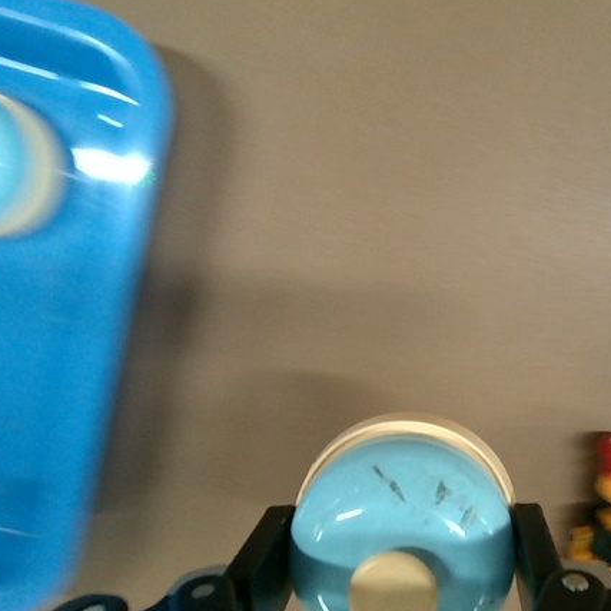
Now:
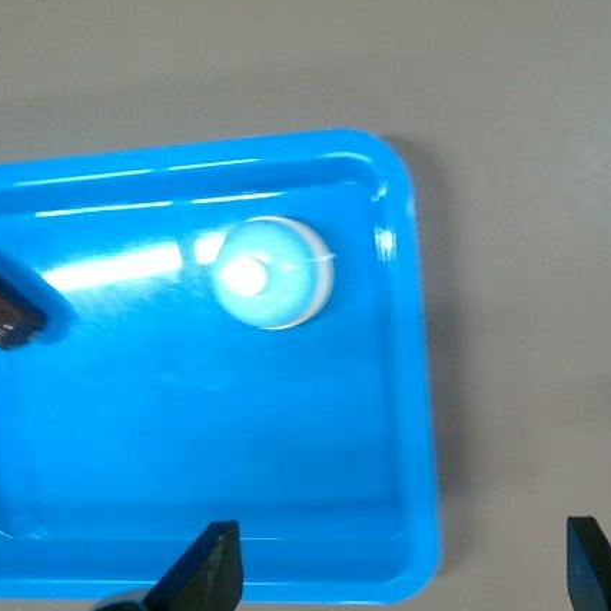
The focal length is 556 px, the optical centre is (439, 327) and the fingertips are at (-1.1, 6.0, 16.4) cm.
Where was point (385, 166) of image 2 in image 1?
[146, 79]
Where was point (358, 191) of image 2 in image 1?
[108, 98]
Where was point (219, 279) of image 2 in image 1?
out of view
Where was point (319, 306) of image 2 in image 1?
[22, 225]
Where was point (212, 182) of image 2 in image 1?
out of view
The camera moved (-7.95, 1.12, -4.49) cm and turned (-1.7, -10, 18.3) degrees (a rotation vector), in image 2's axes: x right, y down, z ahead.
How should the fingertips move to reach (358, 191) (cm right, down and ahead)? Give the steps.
Same point in image 1: (108, 98)
Lens distortion: small
Corrected for the turn = (108, 98) rotated by (1.7, 10, -18.3) degrees = (173, 193)
Parallax in x = 173 - 358 = -185 px
Pixels from centre = 173 - 439 = -266 px
Depth = (focal length × move right - pixels from centre × move ahead) / parallax = (556 × (-7.95) - (-266) × (-4.49)) / (-185) = (-4420.2 - 1194.34) / (-185) = -5614.54 / (-185) = 30.3 cm
Right of the camera = (x - centre x) × depth / focal length = (358 - 439) × 30.3 / 556 = -4.4 cm
Down from the camera = (y - centre y) × depth / focal length = (191 - 327) × 30.3 / 556 = -7.4 cm
From the fingertips = (right, down, depth) - fingertips = (-4.4, -7.4, 30.3) - (-1.1, 6.0, 16.4) = (-3.3, -13.4, 13.9) cm
Between the fingers? no
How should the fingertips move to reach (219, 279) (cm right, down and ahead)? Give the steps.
Same point in image 1: out of view, so can't triangulate
Estimated depth ≈ 28.6 cm
Right of the camera = (x - centre x) × depth / focal length = (219 - 439) × 28.6 / 556 = -11.3 cm
Down from the camera = (y - centre y) × depth / focal length = (279 - 327) × 28.6 / 556 = -2.5 cm
From the fingertips = (right, down, depth) - fingertips = (-11.3, -2.5, 28.6) - (-1.1, 6.0, 16.4) = (-10.2, -8.5, 12.2) cm
Between the fingers? no
